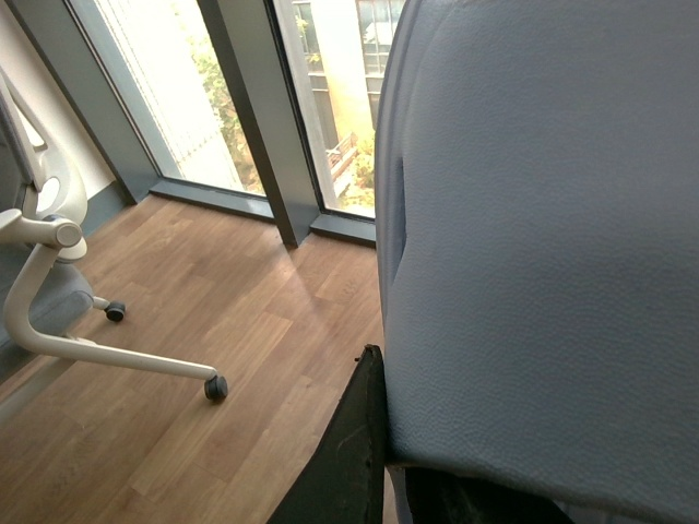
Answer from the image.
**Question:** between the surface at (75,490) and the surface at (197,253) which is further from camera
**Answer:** The surface at (197,253).

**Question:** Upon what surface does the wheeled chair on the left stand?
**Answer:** On the wood-patterned floor.

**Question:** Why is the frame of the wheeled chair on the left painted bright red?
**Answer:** It is not red; the frame is white.

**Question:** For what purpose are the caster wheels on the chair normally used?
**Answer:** They allow the chair to be rolled across the floor.

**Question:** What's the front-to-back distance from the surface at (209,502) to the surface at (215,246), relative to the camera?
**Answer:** Approximately 2 feet.

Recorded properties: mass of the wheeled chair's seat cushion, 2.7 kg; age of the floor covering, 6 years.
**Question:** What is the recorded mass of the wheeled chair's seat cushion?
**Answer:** The recorded mass of the seat cushion is 2.7 kg.

